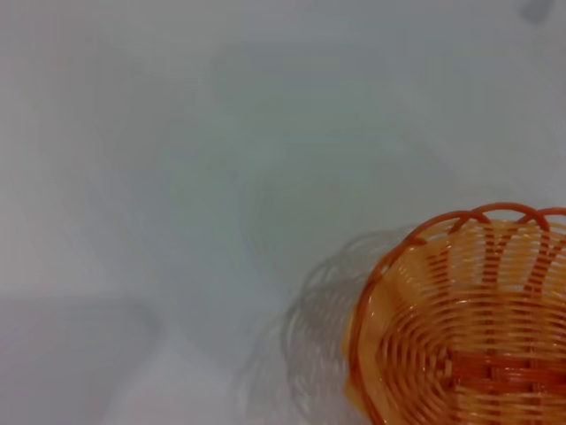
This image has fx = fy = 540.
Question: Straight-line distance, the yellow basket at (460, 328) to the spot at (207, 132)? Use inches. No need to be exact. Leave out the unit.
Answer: 6

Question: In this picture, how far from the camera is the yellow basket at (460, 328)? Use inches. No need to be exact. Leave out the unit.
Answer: 10

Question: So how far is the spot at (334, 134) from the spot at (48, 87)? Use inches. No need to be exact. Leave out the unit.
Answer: 6

